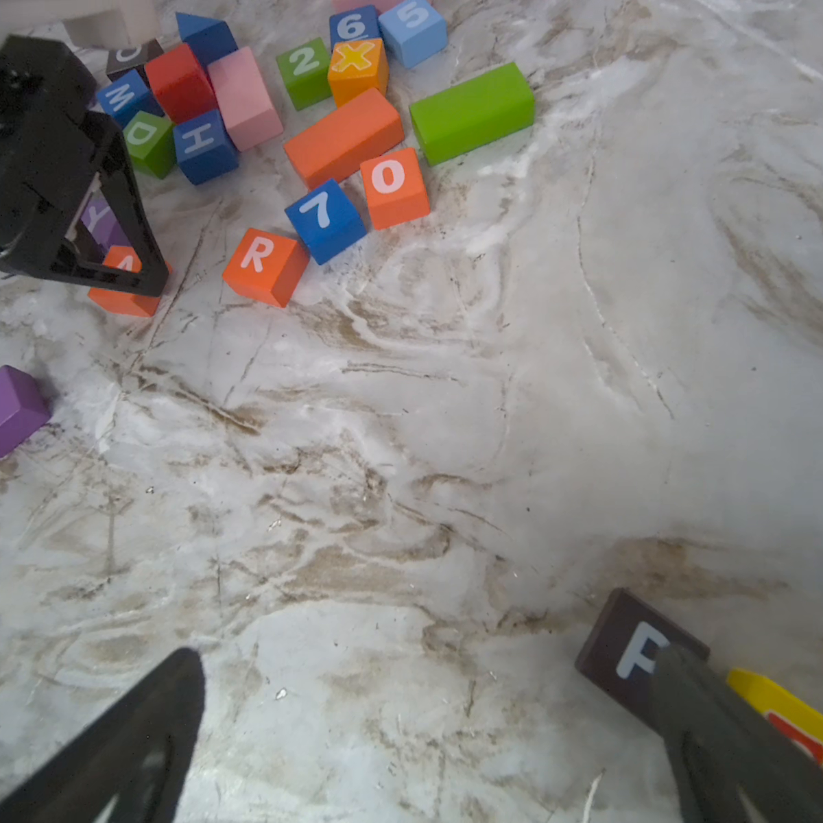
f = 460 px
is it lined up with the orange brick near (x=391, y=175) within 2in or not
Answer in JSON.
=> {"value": false}
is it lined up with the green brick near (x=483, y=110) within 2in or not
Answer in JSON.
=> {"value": false}
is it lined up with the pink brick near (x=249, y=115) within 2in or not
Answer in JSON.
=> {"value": false}
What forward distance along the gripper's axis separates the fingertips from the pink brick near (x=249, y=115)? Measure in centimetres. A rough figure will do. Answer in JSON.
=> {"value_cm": 24}
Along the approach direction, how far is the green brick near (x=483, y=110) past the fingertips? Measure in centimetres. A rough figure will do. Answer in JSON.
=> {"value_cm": 21}
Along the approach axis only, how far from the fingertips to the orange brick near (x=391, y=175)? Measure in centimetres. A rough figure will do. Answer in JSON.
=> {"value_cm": 19}
